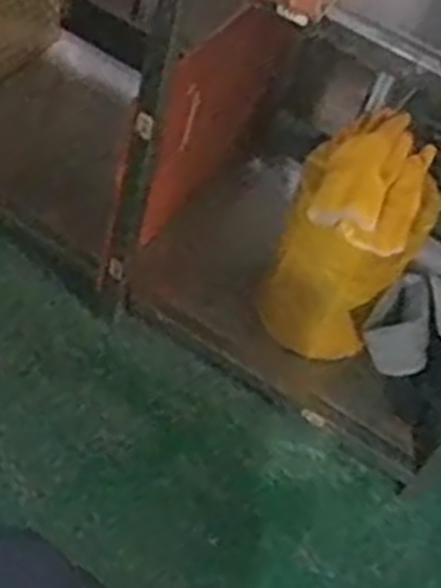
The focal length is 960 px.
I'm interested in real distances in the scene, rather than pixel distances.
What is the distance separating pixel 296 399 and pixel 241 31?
25.74 inches

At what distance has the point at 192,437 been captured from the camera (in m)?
1.61

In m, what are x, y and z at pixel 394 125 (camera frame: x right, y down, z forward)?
(0.268, -0.261, 1.519)

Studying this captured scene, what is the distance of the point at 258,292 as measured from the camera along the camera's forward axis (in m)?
1.64

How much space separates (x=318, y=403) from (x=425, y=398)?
178 millimetres

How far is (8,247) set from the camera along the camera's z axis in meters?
1.74

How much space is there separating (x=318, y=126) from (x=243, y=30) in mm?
282

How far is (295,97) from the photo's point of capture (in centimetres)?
184.5

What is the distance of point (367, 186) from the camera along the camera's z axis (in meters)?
1.45

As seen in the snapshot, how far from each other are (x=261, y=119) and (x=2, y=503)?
85.8cm

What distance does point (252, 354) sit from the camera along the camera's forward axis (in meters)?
1.66

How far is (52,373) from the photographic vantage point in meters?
1.64

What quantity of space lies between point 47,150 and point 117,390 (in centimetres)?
58.4

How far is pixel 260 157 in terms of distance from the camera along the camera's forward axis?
1.86 meters

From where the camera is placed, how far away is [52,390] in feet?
5.34

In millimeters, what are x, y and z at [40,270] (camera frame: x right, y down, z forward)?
(-331, -43, 1736)

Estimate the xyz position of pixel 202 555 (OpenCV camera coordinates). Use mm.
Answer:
(-28, 405, 1489)
